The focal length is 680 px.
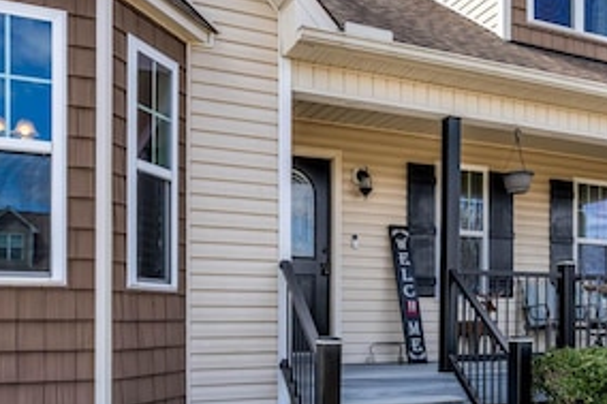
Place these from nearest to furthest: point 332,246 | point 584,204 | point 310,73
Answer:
point 310,73
point 332,246
point 584,204

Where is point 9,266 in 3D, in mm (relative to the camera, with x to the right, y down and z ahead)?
(-1774, 410, 4282)

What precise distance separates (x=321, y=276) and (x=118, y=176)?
302 cm

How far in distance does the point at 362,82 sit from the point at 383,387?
2.76 meters

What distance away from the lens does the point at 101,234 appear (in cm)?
448

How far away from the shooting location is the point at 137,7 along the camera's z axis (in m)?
4.98

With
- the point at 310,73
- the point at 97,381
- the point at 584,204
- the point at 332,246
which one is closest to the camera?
the point at 97,381

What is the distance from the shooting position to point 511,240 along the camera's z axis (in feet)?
26.6

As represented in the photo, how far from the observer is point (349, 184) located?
7439 millimetres

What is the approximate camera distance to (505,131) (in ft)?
23.9

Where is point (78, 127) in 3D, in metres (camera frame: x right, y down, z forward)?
(-1.40, -0.45, 4.50)

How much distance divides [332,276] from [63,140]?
344 cm

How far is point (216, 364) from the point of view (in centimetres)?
544

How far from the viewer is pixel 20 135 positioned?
4384 mm

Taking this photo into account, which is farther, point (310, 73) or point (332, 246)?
point (332, 246)

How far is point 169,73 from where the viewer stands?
5313 millimetres

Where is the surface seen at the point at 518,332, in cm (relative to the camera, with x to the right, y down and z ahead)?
(255, 154, 767)

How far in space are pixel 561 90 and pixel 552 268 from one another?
2564 millimetres

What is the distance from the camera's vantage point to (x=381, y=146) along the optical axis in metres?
7.66

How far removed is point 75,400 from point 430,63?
4.09m

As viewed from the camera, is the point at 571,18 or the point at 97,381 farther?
the point at 571,18

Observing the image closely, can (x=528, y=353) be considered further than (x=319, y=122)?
No

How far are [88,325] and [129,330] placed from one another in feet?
1.04
